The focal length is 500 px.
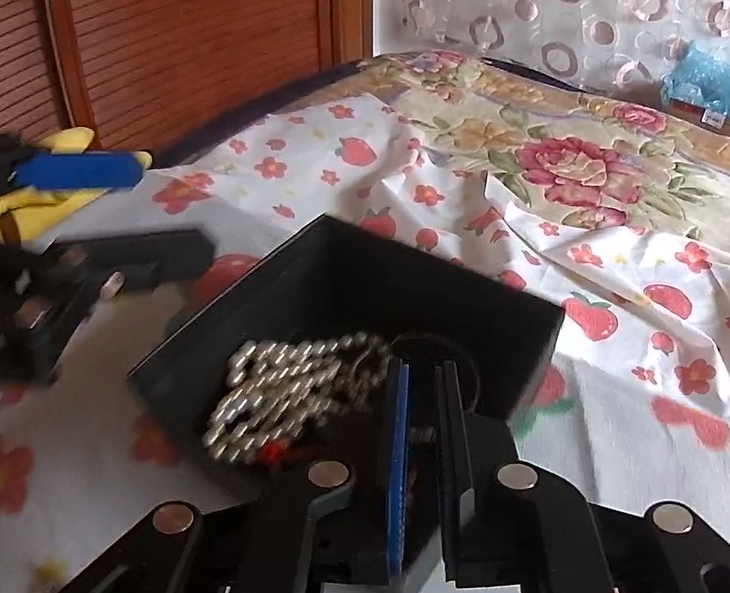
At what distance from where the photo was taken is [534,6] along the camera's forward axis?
1.63 m

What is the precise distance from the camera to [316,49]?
119.1 centimetres

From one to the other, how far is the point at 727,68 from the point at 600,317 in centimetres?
148.1

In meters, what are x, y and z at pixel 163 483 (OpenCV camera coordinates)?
(-0.093, 0.086, 0.204)

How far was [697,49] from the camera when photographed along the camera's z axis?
53.45 inches

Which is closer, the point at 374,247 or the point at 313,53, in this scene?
the point at 374,247

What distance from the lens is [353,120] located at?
3.186 feet

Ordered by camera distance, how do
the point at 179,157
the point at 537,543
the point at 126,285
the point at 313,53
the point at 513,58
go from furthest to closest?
the point at 513,58, the point at 313,53, the point at 179,157, the point at 126,285, the point at 537,543

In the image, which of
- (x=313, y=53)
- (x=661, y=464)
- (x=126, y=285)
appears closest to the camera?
(x=126, y=285)

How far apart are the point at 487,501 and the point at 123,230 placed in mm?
346

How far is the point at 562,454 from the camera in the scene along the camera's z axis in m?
0.20

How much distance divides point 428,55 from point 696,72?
40.90 inches

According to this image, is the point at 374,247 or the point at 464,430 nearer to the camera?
the point at 464,430

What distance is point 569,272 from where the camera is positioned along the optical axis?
2.157ft

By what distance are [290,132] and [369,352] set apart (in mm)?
743

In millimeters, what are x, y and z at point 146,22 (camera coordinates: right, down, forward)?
(-431, -503, 778)

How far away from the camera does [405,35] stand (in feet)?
6.71

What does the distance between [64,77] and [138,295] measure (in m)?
0.66

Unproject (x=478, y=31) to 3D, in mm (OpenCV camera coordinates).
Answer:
(458, -1110, 1839)

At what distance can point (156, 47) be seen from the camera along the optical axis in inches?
32.42

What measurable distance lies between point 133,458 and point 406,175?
697 mm

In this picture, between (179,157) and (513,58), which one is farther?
(513,58)

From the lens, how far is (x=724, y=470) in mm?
180
